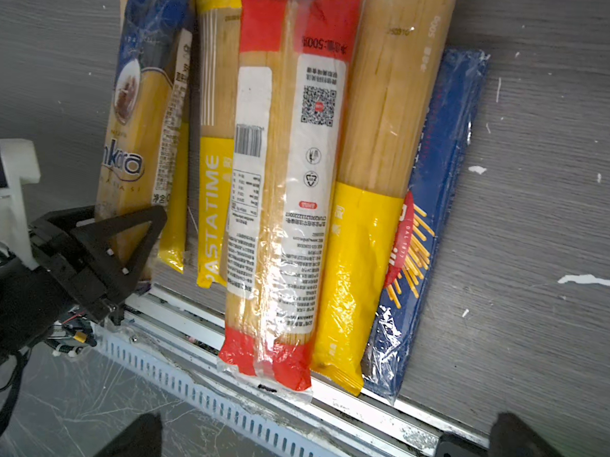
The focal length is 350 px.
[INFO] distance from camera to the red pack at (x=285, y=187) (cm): 25.0
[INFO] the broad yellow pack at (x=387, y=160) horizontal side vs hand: right
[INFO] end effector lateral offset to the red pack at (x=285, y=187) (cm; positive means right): -3.9
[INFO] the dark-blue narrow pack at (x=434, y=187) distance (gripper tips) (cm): 20.4
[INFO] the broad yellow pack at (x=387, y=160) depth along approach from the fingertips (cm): 18.3
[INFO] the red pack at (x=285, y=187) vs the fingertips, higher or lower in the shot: higher
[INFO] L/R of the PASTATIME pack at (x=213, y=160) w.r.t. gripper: left
